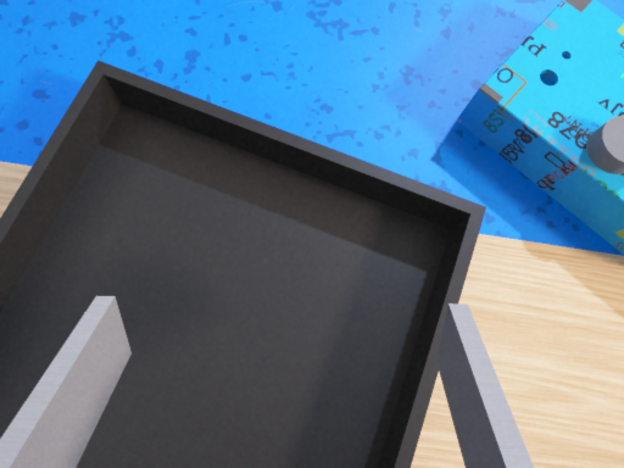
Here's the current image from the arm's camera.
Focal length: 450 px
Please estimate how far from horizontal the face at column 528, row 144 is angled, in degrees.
90 deg
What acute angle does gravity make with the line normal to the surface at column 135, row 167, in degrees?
0 deg
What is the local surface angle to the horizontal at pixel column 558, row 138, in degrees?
0 deg
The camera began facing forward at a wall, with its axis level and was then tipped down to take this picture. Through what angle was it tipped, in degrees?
74 deg
